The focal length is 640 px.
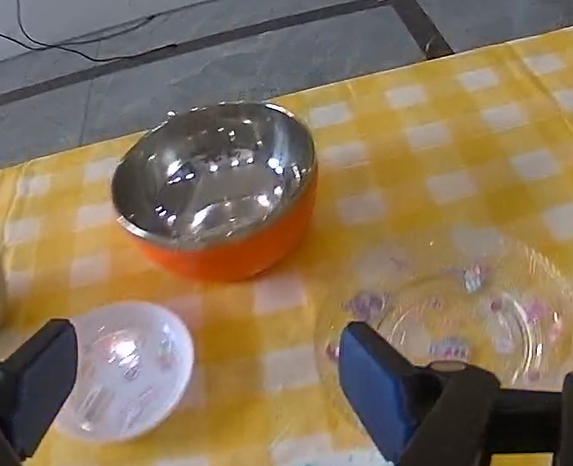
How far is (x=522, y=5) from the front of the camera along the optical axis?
4.296ft

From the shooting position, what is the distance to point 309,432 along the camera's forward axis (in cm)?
32.2

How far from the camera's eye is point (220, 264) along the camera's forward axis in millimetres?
360

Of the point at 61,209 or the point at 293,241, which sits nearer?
the point at 293,241

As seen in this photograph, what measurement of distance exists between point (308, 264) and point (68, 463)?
18.7 centimetres

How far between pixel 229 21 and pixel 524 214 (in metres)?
1.232

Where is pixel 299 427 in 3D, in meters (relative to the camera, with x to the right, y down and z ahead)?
(0.008, 0.101, 0.325)

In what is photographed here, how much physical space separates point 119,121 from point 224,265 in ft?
3.289

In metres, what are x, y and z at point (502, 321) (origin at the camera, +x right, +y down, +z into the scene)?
(0.120, 0.050, 0.341)

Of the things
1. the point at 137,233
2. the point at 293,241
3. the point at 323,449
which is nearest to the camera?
the point at 323,449

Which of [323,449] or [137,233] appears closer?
[323,449]

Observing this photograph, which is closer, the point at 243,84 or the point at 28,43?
the point at 243,84

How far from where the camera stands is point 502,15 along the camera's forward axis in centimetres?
130.5

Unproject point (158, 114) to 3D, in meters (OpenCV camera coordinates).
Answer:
(-0.256, -0.239, 1.270)

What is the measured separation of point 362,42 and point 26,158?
748mm

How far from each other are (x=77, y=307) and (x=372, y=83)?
0.295 m

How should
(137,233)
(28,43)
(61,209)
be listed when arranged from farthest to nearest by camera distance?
(28,43) → (61,209) → (137,233)

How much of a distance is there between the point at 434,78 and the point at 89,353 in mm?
339

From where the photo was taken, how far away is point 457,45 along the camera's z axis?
124.6 cm

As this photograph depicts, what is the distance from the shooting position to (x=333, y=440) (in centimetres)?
31.7

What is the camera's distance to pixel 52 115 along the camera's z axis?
53.24 inches

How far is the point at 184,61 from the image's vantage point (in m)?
1.396

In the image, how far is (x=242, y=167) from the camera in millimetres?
408
